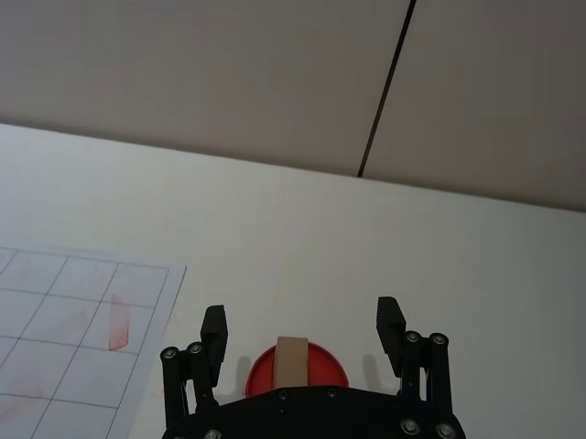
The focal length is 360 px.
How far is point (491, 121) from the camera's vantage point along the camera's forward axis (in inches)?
13.94

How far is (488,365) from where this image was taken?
271mm

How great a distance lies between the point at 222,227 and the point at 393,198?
183 millimetres

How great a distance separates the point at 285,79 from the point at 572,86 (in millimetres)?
264

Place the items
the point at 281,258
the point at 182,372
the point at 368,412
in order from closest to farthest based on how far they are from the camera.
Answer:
1. the point at 368,412
2. the point at 182,372
3. the point at 281,258

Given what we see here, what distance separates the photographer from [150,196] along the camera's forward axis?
0.354 meters

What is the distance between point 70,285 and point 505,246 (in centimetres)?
40.1

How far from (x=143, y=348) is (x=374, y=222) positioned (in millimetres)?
234

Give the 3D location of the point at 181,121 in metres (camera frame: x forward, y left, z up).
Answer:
(0.389, 0.122, 0.107)

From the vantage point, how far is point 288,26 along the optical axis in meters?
0.316

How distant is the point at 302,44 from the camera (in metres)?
0.324

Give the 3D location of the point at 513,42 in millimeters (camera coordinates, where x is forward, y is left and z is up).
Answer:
(306, -188, 153)

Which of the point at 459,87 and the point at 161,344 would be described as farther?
the point at 459,87

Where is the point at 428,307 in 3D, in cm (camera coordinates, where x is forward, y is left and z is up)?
(30.5, -11.3, -7.5)

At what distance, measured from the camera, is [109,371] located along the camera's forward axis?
24.6 cm

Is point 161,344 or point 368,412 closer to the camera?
point 368,412

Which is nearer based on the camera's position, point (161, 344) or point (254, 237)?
point (161, 344)

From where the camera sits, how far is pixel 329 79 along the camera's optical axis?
34.3 centimetres

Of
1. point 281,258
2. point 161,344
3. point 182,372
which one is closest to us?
point 182,372

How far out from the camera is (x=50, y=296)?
11.05 inches

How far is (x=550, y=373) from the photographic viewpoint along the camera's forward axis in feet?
0.904

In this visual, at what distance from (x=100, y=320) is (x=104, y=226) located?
0.095 m

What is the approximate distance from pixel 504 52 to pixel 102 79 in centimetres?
38.6
